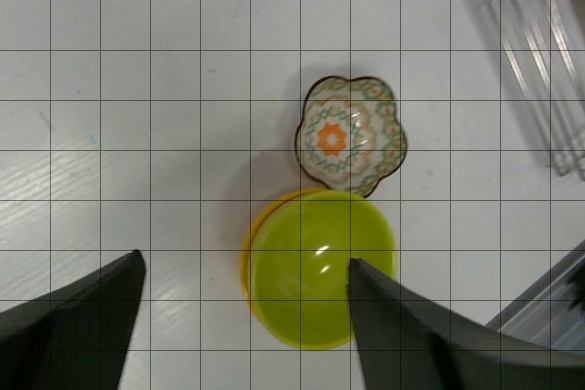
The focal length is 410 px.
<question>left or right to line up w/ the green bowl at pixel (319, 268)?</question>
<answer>Right for the green bowl at pixel (319, 268).</answer>
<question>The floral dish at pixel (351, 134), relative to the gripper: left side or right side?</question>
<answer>The answer is right.</answer>
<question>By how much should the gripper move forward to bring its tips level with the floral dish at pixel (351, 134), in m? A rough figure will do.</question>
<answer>0.20 m in the pointing direction.</answer>
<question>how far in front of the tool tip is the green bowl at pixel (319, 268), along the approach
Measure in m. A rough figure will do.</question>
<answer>Still 0.10 m.</answer>
